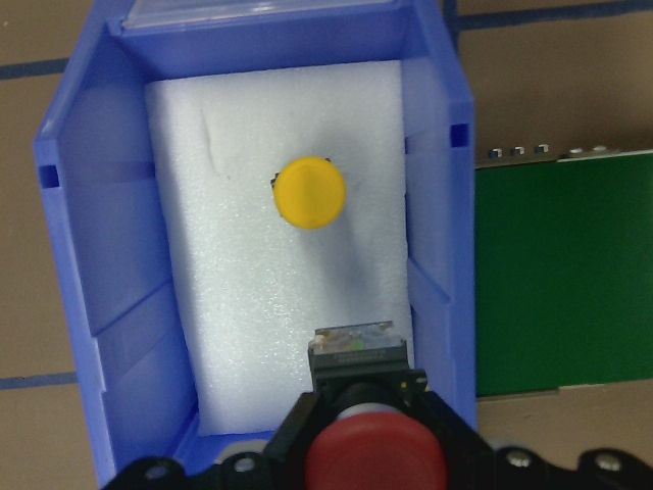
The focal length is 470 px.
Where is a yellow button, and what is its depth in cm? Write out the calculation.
Pixel: (309, 188)
Edge pixels: (273, 192), (345, 192)
Span in the image = 345 − 273 = 72 px
Physical span ≈ 3.8 cm
Depth = focal length × physical span ÷ span in the image = 470 × 3.8 ÷ 72 = 24.8 cm
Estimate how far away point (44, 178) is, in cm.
22.0
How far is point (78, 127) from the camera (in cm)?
23.7
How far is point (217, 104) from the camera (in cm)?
31.9
